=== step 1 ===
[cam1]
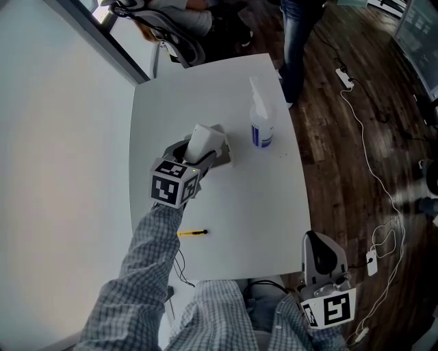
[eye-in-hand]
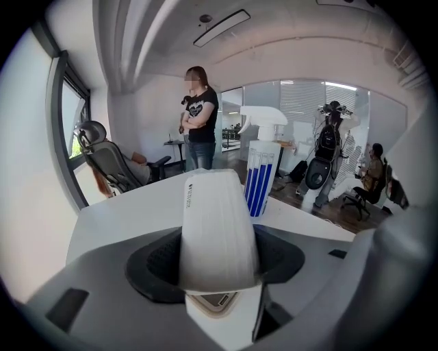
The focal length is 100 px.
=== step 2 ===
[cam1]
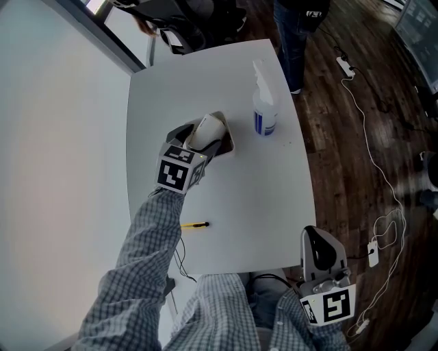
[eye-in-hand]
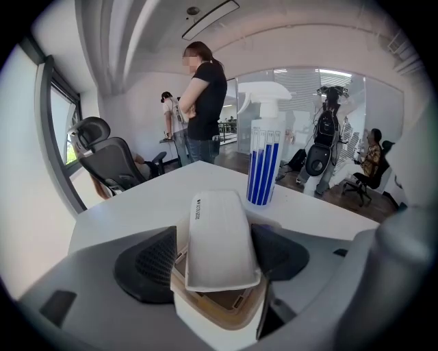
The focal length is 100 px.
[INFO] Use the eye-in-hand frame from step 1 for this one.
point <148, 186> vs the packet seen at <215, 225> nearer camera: The packet seen at <215, 225>
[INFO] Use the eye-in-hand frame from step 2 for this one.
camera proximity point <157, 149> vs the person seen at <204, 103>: The person seen at <204, 103>
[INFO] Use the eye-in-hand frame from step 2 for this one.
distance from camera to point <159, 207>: 26.1 cm
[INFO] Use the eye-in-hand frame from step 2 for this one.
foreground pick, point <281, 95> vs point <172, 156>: Point <281, 95>
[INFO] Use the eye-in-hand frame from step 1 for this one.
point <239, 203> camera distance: 8.0 cm
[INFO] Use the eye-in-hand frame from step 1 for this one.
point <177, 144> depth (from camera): 240.1 cm
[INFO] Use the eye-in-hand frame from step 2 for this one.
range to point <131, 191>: 34.1 cm
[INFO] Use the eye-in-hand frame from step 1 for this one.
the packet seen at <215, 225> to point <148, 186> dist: 46.6 cm
